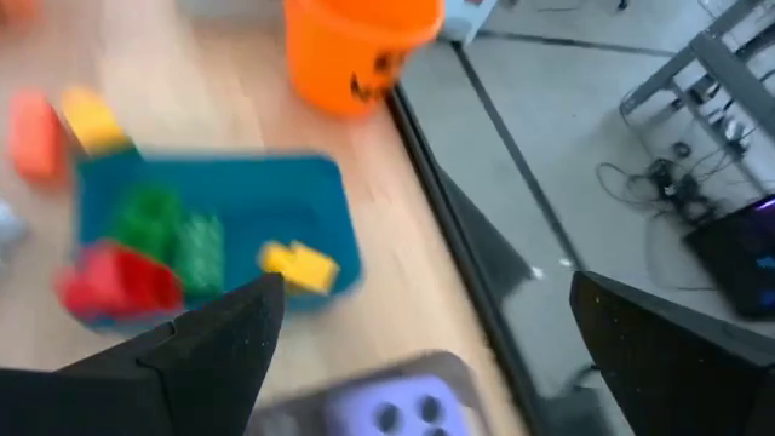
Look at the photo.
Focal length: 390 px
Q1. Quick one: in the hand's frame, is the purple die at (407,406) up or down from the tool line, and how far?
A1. down 14 cm

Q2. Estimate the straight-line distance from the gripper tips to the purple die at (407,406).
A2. 16 cm

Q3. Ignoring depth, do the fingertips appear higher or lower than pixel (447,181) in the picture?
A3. lower

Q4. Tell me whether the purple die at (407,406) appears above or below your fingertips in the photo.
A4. below

